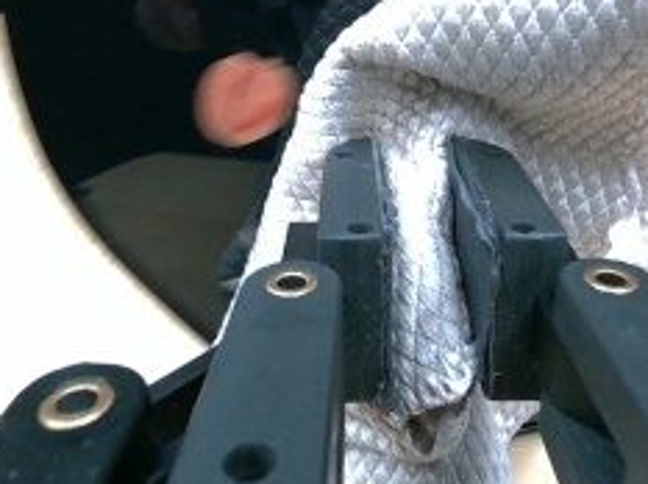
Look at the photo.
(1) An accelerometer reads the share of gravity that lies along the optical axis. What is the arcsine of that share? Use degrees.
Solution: 47
